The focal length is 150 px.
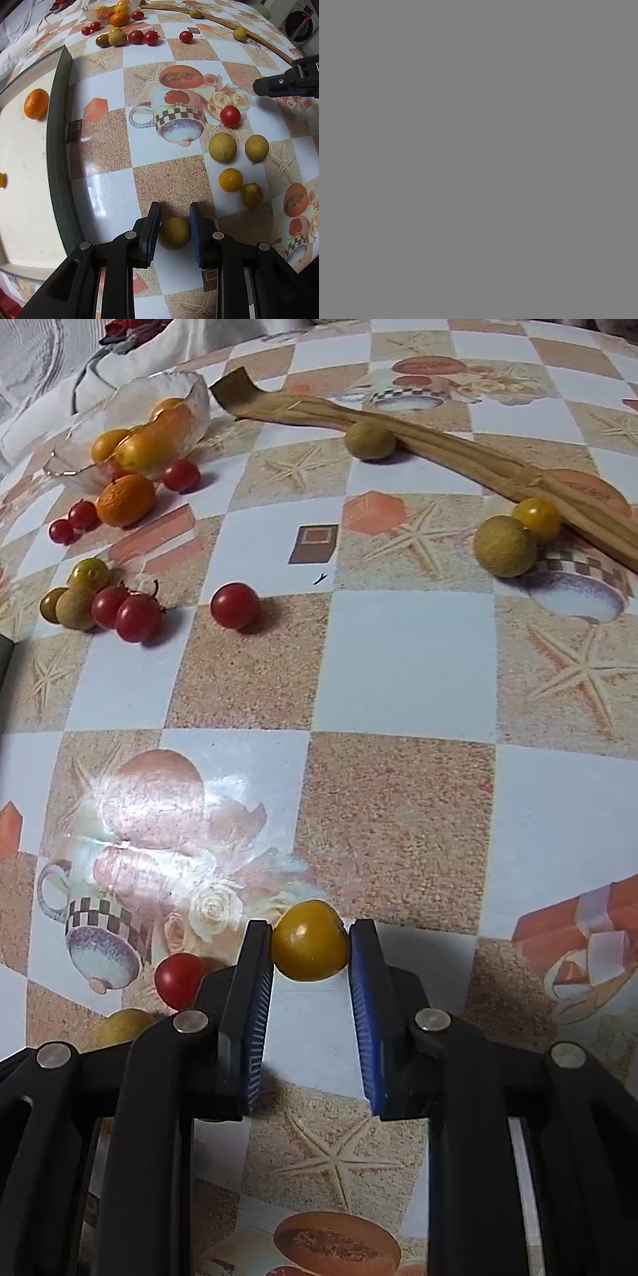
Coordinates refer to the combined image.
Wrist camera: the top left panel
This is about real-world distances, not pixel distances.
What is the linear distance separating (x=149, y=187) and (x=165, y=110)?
0.078 metres

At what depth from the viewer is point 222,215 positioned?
12.4 cm

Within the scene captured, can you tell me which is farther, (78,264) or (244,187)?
(244,187)

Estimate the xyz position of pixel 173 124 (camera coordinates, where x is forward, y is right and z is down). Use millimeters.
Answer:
(145, 13, -34)

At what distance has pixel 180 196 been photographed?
0.423 feet

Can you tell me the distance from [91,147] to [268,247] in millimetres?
163

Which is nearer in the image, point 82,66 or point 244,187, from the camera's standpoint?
point 244,187

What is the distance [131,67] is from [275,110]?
0.195 m

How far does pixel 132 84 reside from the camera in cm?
15.7

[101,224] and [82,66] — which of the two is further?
[82,66]

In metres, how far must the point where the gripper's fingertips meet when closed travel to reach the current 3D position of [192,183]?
0.026

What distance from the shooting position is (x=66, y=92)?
154mm

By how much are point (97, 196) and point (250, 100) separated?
0.664 ft

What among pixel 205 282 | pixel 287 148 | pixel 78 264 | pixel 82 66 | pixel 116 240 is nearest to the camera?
pixel 78 264

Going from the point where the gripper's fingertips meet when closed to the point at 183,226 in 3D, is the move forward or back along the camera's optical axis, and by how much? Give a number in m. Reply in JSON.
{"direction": "back", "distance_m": 0.018}

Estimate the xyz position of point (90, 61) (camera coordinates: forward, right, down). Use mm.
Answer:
(171, -105, -143)

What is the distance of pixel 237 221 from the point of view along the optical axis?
12.1 cm

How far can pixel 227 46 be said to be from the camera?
0.180m

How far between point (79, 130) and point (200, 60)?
173mm

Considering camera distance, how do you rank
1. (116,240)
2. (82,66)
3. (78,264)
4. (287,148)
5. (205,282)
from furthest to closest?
(82,66), (287,148), (205,282), (116,240), (78,264)

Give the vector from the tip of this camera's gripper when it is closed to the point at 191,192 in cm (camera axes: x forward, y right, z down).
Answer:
(0.2, 1.4, -1.3)

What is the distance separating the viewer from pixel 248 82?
0.160m

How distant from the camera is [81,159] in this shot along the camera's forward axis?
13.8 cm

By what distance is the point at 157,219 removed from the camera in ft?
0.332

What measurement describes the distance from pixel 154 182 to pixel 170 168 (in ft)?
0.060

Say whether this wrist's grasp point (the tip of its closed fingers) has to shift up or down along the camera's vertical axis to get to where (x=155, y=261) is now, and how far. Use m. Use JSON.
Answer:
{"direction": "down", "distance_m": 0.049}

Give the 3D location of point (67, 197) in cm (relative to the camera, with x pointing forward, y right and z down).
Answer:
(11.6, -8.5, 3.3)
